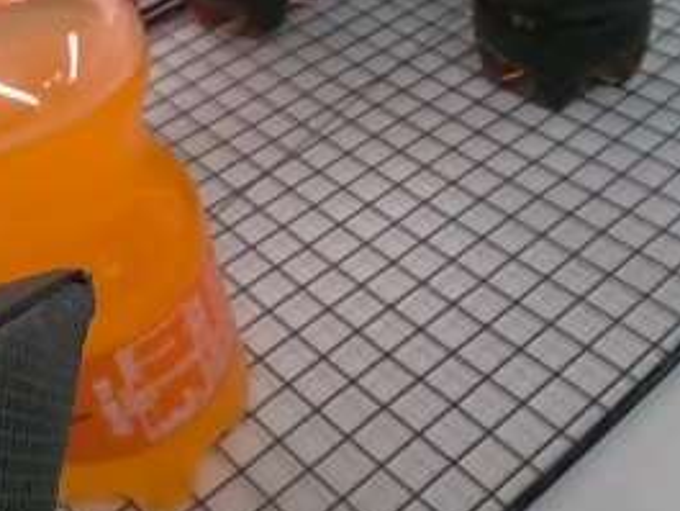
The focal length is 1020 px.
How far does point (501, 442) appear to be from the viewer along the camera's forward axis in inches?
9.87

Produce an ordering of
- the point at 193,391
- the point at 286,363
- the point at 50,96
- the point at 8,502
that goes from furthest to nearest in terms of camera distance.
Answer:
the point at 286,363, the point at 193,391, the point at 50,96, the point at 8,502

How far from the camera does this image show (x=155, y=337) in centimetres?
21.0

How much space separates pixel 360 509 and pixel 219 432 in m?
0.038

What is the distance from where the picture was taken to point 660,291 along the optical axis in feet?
0.914

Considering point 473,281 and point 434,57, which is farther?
point 434,57

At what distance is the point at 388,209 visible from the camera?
31.7cm

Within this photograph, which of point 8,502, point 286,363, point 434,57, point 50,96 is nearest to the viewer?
point 8,502

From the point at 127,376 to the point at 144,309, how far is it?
1.6cm

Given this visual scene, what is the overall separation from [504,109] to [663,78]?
5.6cm

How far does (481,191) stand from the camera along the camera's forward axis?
317 mm

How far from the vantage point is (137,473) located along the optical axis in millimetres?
233

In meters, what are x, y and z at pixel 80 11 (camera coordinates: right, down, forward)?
(-0.046, -0.043, 0.176)

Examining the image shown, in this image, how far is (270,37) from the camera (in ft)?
1.286

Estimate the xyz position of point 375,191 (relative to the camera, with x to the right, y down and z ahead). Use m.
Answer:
(0.011, -0.021, 0.324)

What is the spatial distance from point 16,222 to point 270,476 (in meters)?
0.102

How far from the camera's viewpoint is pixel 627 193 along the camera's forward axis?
0.308m

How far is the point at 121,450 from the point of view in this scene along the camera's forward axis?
0.225 meters

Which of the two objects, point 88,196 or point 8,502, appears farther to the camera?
point 88,196

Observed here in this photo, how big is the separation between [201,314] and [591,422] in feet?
0.333

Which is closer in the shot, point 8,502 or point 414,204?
point 8,502

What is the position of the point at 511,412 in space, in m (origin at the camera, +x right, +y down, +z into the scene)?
(0.043, 0.039, 0.256)

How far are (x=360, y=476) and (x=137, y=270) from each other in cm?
8.3
